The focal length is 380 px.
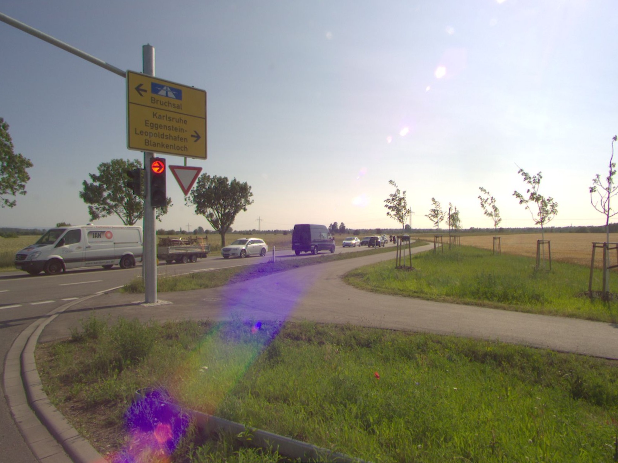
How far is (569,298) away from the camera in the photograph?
11.4 metres

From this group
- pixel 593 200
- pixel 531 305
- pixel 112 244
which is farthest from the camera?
pixel 112 244

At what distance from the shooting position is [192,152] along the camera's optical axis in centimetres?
978

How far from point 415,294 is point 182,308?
7020 mm

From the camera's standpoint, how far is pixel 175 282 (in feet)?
39.8

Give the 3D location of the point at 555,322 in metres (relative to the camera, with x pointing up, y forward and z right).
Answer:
(-1.95, 8.46, 5.49)

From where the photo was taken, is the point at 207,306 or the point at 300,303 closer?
the point at 207,306

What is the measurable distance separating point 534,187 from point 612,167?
31.1 ft

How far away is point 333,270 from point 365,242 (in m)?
44.0

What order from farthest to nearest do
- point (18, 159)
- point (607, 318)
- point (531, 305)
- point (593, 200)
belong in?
1. point (18, 159)
2. point (593, 200)
3. point (531, 305)
4. point (607, 318)

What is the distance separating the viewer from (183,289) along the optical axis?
11.9m

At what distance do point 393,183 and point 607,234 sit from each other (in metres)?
10.9

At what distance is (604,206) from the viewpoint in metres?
12.6

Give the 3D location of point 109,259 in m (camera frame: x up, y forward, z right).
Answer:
(-1.39, 19.60, -10.37)

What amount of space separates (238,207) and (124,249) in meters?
28.5

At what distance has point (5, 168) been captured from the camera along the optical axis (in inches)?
1090

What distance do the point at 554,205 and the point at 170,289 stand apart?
822 inches

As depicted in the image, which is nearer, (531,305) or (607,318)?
(607,318)

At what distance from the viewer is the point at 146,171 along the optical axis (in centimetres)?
3802

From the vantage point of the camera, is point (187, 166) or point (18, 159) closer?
point (187, 166)

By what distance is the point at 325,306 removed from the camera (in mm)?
9623

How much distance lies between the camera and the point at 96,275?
16451mm

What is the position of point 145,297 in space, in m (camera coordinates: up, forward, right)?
(-1.69, 10.05, -4.38)
